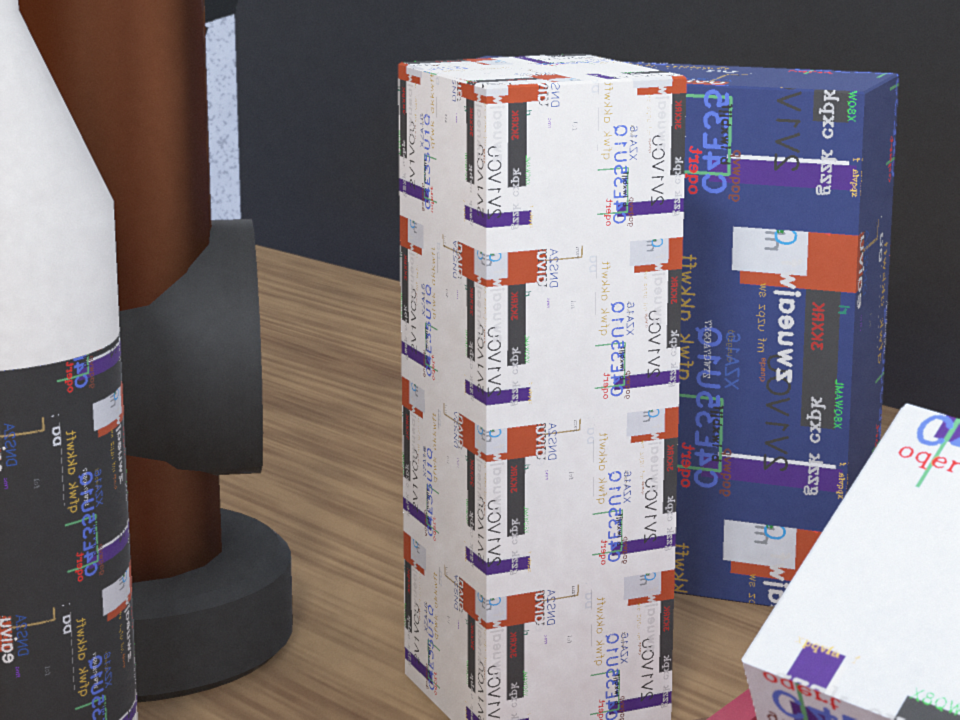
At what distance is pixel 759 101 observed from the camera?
0.721 meters

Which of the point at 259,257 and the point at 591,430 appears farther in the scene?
the point at 259,257

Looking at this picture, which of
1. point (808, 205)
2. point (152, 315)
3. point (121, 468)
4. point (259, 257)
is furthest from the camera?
point (259, 257)

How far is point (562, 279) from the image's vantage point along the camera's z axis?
0.611 m

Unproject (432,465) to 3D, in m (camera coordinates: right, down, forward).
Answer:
(-0.015, 0.034, 0.657)

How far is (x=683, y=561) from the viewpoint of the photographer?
0.774 meters

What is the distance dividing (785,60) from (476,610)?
61.9 cm

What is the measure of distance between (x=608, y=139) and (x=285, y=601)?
8.48 inches

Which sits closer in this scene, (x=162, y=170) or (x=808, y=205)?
(x=162, y=170)

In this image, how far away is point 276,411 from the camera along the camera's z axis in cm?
102.5

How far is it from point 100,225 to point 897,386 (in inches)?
27.74

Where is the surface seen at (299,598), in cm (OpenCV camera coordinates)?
(-6.9, 9.1, 77.4)

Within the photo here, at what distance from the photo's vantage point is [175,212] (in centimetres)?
66.2

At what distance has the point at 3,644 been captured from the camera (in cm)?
53.3

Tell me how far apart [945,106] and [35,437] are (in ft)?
2.278

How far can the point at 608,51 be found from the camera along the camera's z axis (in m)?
1.280

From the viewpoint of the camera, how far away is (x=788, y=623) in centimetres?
33.9
